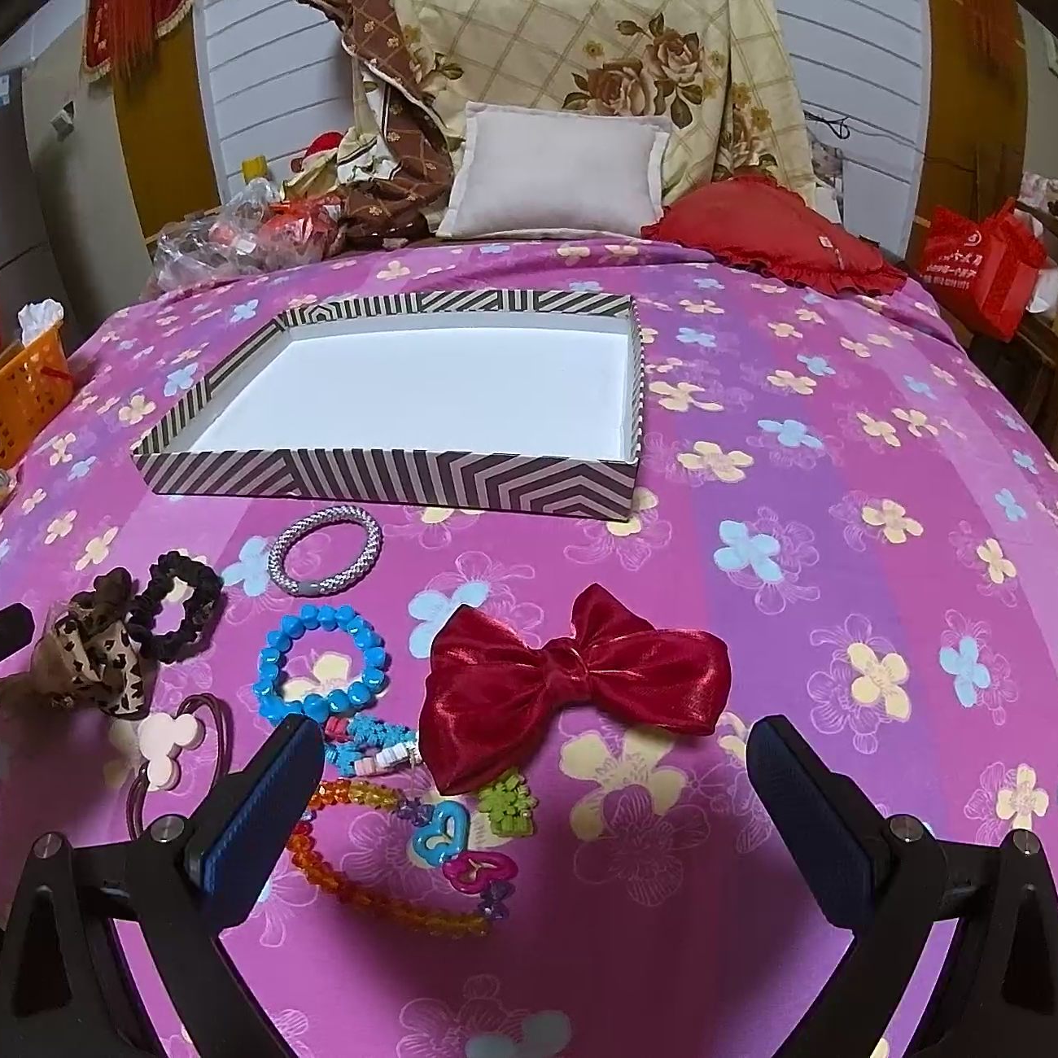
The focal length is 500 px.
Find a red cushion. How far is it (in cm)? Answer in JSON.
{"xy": [747, 222], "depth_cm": 55.6}
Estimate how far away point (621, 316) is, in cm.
36.6
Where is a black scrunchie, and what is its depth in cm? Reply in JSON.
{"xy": [172, 567], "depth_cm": 22.9}
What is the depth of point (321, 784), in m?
0.166
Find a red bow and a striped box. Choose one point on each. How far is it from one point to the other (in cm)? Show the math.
Red bow: at (493, 692), depth ≈ 16.7 cm
Striped box: at (362, 475), depth ≈ 24.5 cm
Difference in the image plane ≈ 11.7 cm
Depth difference = 24.5 − 16.7 = 7.8 cm
Total distance = √(difference in the image plane² + depth difference²) = √(11.7² + 7.8²) = 14.1 cm
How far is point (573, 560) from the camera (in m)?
0.233
